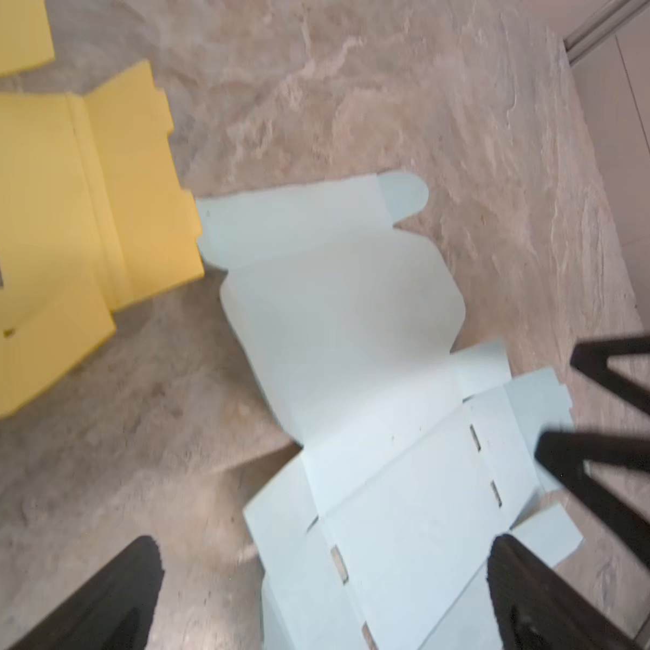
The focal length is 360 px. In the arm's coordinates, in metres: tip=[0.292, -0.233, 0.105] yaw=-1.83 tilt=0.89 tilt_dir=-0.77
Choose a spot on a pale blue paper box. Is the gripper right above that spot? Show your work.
Pale blue paper box: pixel (350, 337)
Where the gripper would land: (211, 509)
Gap right in the picture ≈ 0.084 m
Gap up in the picture ≈ 0.094 m
Picture right, in the arm's axes = (cos(yaw), sin(yaw)) = (cos(-1.83), sin(-1.83)) = (-0.256, -0.967)
Picture up, in the arm's axes = (-sin(yaw), cos(yaw)) = (0.967, -0.256)
Move = gap right × picture right + gap up × picture up = 0.084 × (-0.256, -0.967) + 0.094 × (0.967, -0.256) = (0.069, -0.105) m
New position = tip + move = (0.292, -0.233) + (0.069, -0.105) = (0.361, -0.338) m
Distance to move = √(0.069² + (-0.105)²) = 0.126 m
Lined up (within 0.02 m)? 0.126 ≥ 0.02, so no
